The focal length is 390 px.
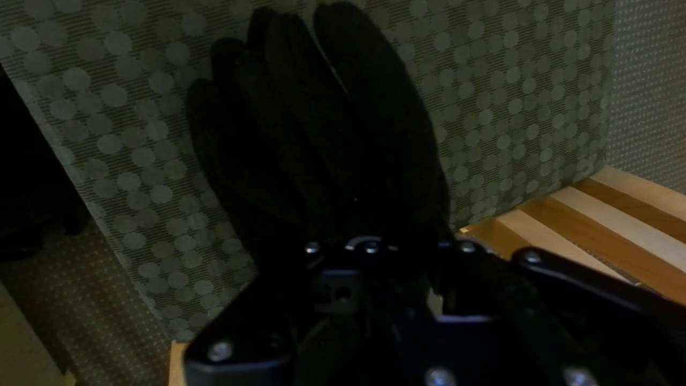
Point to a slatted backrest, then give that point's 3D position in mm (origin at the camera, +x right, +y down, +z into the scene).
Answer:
[595,241], at (216, 41, 342)

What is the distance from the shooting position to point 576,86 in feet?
1.14

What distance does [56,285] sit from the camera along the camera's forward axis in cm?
90.5

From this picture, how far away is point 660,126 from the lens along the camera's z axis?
128.4 centimetres

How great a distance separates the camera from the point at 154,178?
262 mm

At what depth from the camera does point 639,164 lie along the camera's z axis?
1306 millimetres

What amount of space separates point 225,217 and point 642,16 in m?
1.35

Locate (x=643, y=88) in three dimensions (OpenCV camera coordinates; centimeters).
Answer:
(91.2, -32.3, 120.5)

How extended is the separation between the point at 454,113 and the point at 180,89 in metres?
0.20

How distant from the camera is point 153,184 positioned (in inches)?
10.36

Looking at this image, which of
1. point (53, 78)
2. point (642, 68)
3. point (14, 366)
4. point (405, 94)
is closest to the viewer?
point (405, 94)

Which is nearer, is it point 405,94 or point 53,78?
point 405,94

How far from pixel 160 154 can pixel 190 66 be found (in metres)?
0.06

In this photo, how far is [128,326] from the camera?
1.00 metres

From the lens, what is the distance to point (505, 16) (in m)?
0.30

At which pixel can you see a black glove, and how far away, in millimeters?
[333,128], 161 millimeters

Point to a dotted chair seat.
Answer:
(498, 107)

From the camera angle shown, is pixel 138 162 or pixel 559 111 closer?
pixel 138 162

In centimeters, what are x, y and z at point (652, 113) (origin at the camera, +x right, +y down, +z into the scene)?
(97.5, -25.6, 125.3)

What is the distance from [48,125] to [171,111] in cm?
7.0
